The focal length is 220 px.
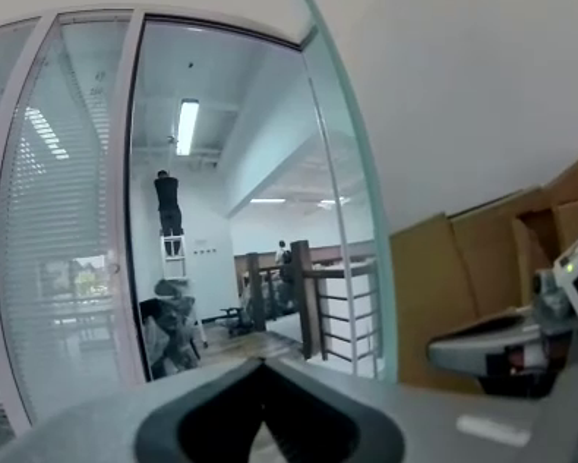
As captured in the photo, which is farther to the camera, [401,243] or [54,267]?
[401,243]

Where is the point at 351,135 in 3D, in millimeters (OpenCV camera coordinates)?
(322, -479, 1073)

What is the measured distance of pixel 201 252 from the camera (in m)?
3.642

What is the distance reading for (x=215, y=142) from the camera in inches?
149.83

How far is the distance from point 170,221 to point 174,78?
78.40 inches

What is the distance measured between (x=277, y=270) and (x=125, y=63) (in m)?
3.493

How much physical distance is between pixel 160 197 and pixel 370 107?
9.856 ft

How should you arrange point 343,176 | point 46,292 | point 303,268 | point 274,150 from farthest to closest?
point 274,150 → point 303,268 → point 343,176 → point 46,292

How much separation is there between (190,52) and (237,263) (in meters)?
3.265

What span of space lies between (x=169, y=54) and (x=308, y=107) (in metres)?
1.769

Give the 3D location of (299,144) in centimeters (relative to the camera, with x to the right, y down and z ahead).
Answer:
(11.3, -84.7, 209.9)

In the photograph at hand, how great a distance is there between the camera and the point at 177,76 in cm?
227.4

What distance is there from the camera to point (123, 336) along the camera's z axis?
1.451ft

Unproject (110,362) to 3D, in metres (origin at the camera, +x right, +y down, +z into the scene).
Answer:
(-0.469, 0.353, 0.408)

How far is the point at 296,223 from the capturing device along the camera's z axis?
4228mm

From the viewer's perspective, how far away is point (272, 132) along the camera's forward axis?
2475 millimetres

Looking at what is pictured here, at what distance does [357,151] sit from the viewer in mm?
1066

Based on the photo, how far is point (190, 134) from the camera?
2.457 metres

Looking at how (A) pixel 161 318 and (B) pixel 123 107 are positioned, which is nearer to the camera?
(B) pixel 123 107

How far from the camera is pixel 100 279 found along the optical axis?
44.1 cm

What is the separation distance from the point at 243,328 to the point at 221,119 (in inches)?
132.74

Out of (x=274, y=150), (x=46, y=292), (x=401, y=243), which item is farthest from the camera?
(x=274, y=150)
